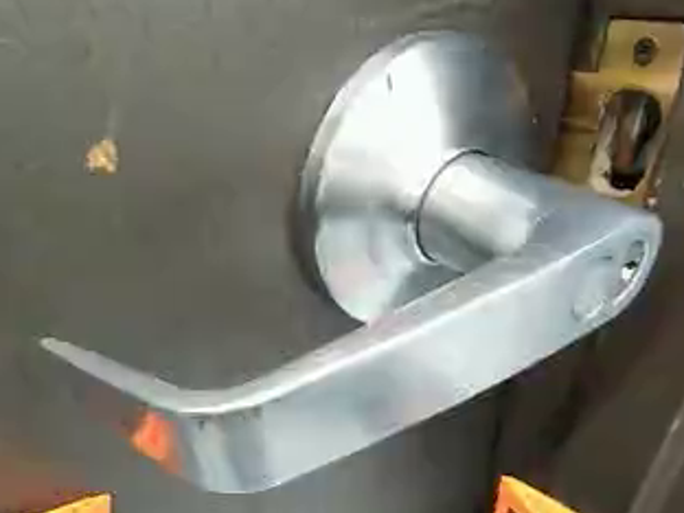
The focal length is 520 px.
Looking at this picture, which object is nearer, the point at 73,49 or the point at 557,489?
the point at 73,49

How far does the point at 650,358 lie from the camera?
18.6 centimetres

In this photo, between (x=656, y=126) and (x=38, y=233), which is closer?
(x=38, y=233)

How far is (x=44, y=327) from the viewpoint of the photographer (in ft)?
0.399

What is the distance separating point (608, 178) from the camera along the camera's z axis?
0.606ft

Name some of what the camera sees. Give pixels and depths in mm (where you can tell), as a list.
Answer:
- silver lever handle (408, 373)
- round rose (367, 163): 155 mm
- brass latch plate (647, 51): 171 mm

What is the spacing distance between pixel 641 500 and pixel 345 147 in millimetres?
175

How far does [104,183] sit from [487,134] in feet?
0.368

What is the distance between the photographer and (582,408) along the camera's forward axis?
0.211 metres

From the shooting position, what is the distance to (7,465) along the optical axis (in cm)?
12.3

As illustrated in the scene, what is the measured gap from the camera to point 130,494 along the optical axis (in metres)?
0.146

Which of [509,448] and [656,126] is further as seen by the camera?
[509,448]

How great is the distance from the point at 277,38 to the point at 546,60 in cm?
9.4

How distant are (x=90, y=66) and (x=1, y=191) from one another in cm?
3.3

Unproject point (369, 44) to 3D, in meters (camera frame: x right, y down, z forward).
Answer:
(0.006, -0.053, 0.153)

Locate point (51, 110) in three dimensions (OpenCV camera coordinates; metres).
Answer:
(-0.062, -0.030, 0.114)

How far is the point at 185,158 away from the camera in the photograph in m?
0.133

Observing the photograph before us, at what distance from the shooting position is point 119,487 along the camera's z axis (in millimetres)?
144
